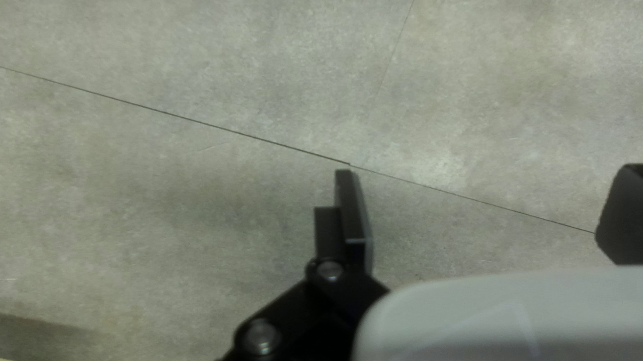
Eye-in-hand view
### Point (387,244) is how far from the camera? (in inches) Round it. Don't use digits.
twelve inches

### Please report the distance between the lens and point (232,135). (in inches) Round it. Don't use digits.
ten inches

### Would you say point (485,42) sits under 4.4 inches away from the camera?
no

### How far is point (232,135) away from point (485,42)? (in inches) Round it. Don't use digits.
six inches

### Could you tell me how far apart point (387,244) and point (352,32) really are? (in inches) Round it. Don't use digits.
six inches

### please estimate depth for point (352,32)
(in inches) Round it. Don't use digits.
ten inches

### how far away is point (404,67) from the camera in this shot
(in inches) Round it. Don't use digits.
ten inches

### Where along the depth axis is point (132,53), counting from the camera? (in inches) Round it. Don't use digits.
nine inches

